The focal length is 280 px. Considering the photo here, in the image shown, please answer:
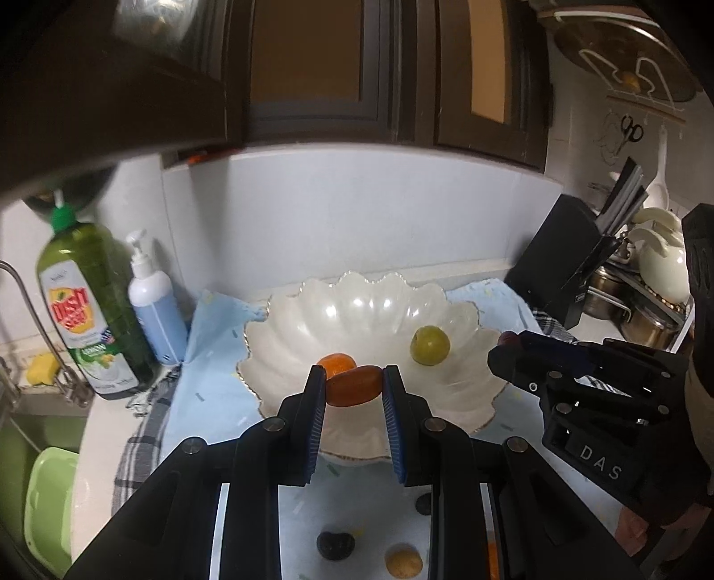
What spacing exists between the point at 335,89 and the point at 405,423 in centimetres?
52.1

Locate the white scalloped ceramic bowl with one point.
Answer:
(313,321)

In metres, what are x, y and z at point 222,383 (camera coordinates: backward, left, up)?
(-0.299, 0.161, -0.099)

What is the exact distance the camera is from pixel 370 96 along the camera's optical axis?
1.319 feet

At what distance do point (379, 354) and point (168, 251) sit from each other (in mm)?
315

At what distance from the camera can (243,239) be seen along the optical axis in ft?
1.092

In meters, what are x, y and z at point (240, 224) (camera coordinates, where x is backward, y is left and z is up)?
(-0.322, 0.145, 0.101)

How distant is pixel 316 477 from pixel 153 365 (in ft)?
0.852

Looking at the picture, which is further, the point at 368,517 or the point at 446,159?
the point at 446,159

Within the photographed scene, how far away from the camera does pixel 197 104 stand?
162mm

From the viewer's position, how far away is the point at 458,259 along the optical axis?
0.479 metres

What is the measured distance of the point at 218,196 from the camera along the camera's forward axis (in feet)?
0.954

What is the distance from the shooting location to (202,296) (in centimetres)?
34.1

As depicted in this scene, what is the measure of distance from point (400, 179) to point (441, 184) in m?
0.075

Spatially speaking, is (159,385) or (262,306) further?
(262,306)

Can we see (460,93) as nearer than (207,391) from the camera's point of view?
No

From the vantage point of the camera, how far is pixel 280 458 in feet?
0.215

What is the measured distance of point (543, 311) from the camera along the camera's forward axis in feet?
1.383

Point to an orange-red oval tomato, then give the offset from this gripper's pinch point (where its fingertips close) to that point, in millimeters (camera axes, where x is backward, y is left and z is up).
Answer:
(355,392), offset (15, -1, -4)
